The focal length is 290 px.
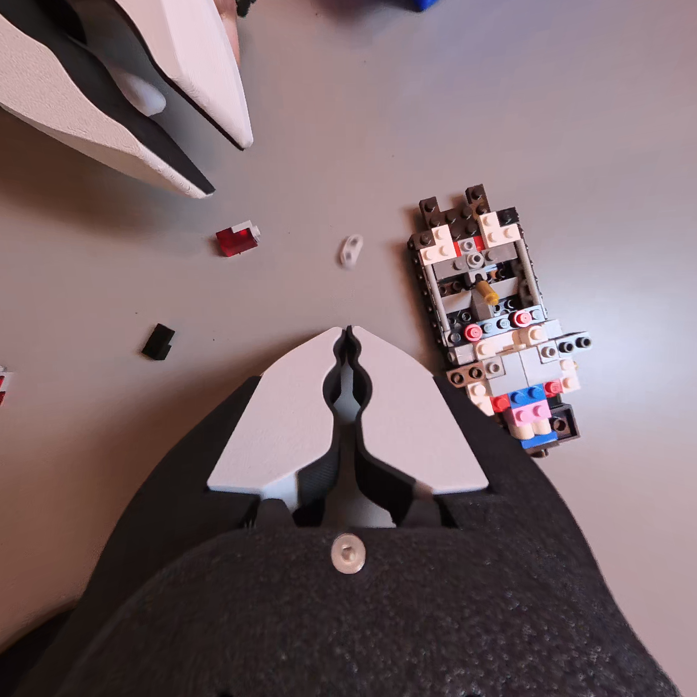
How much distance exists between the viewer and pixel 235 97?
0.083 meters

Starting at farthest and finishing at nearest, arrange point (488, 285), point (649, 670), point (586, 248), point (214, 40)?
point (586, 248), point (488, 285), point (214, 40), point (649, 670)

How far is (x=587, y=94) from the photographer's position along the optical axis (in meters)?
0.155

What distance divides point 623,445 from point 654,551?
5.3cm

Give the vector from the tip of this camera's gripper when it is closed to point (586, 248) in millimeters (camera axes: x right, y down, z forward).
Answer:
(124, -43, 7)

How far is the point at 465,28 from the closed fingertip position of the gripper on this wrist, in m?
0.174

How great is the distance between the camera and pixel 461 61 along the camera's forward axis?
0.155 m

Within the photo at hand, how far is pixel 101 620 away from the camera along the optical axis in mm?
45

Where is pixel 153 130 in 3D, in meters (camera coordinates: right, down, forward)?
(-0.059, -0.066, 0.089)

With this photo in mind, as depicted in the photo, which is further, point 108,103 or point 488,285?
point 488,285

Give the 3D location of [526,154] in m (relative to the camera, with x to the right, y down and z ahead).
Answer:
(0.093, -0.102, 0.153)

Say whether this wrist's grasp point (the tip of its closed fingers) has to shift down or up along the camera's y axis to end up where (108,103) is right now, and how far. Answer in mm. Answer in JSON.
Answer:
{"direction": "up", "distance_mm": 61}

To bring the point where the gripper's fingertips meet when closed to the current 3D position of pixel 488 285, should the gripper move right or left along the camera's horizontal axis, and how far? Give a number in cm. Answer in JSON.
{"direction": "right", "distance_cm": 6.3}

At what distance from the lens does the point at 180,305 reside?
5.76 inches

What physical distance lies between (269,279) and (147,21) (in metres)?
0.090

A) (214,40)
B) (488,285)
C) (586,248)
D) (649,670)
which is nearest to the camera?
(649,670)

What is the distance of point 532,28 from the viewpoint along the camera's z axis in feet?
0.512

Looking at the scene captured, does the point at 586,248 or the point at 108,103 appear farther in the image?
the point at 586,248

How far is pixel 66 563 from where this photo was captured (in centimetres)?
13.9

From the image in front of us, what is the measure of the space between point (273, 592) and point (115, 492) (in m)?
0.143

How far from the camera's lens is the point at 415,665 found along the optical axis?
39 millimetres

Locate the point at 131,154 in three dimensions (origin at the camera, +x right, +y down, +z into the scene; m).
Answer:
(-0.063, -0.057, 0.086)

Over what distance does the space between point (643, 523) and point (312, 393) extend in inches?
7.20

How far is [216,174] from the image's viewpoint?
15.0cm

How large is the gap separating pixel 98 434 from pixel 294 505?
13.1cm

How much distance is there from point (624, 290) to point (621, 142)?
0.079m

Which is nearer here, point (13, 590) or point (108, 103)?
point (108, 103)
